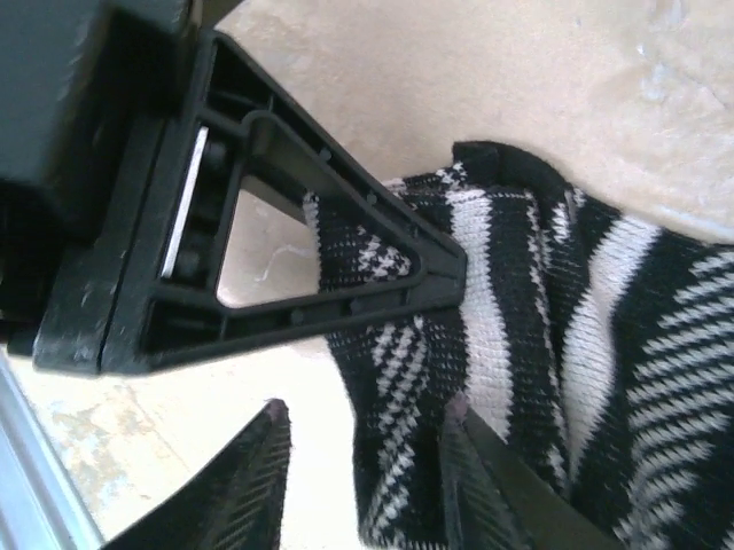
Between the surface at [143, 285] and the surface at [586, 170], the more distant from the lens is the surface at [586, 170].
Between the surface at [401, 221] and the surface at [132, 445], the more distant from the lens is the surface at [132, 445].
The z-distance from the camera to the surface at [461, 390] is 100 mm.
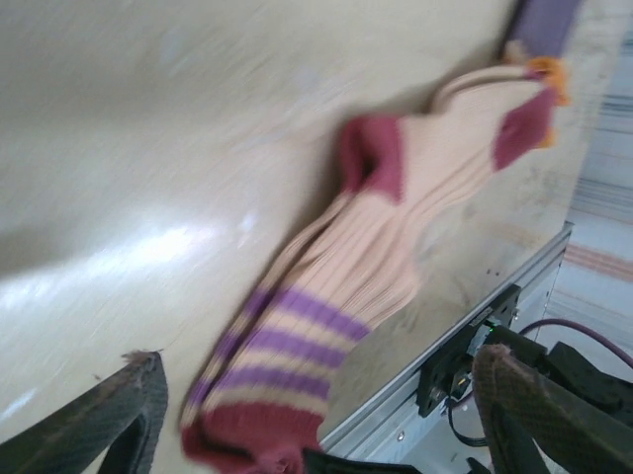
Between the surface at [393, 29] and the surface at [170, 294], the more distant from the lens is the surface at [393, 29].
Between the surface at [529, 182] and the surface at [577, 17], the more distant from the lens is the surface at [529, 182].
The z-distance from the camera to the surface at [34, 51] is 94 mm.
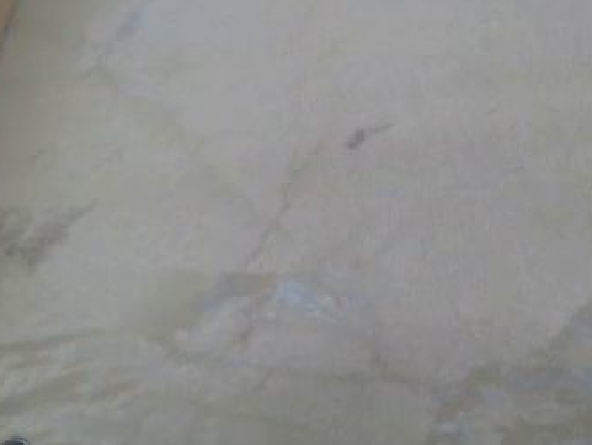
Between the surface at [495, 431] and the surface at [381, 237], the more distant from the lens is the surface at [381, 237].
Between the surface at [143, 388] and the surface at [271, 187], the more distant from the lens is the surface at [271, 187].
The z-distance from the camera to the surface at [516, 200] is 182 mm.
